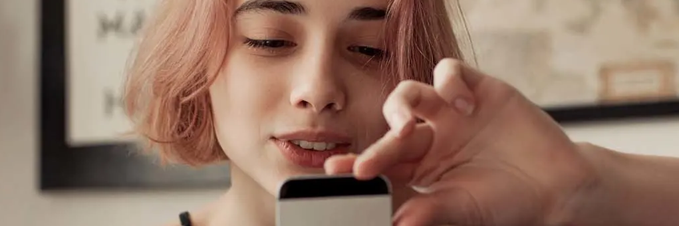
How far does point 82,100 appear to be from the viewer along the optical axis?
1.81m

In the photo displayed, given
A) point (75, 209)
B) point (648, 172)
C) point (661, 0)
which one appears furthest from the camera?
point (75, 209)

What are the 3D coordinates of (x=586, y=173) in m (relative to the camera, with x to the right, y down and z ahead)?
(0.14, 0.03, 0.69)

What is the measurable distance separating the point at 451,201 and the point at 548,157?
61 mm

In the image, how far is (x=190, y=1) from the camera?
87 cm

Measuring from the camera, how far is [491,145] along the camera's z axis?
678 millimetres

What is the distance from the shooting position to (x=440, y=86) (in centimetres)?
64

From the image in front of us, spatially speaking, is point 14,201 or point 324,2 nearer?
point 324,2

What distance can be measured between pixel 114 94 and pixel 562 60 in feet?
2.13

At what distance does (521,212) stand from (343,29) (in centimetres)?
20

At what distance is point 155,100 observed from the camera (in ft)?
3.07

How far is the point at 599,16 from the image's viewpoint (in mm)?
1556

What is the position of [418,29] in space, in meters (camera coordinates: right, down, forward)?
(0.05, -0.06, 0.84)

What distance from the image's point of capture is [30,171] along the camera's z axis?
1.84 m

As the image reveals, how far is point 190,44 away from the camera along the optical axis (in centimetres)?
86

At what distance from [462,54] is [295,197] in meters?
0.37

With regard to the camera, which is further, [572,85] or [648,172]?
[572,85]

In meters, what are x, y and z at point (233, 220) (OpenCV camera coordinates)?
(-0.08, 0.08, 0.93)

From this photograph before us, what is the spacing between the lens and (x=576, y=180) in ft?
2.25

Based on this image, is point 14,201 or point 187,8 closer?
point 187,8

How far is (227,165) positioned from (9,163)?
0.40 m

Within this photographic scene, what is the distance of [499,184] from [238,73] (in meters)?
0.23

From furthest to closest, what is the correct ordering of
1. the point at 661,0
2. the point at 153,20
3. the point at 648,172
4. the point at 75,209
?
the point at 75,209
the point at 661,0
the point at 153,20
the point at 648,172
